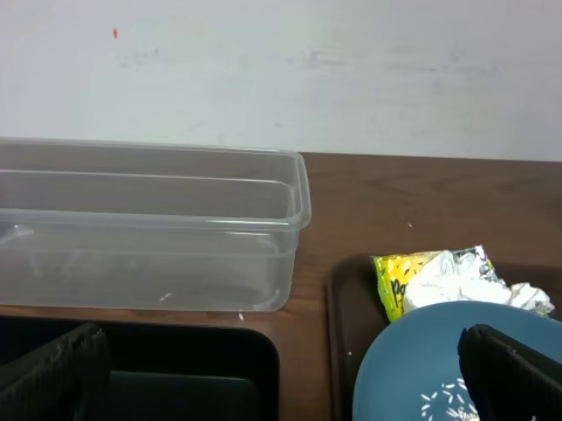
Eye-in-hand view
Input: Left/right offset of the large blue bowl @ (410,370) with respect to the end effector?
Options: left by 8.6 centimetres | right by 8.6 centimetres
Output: right by 8.6 centimetres
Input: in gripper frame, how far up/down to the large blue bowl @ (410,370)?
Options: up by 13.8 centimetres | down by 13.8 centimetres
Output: down by 13.8 centimetres
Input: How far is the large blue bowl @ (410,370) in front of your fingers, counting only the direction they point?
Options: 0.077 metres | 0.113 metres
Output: 0.113 metres
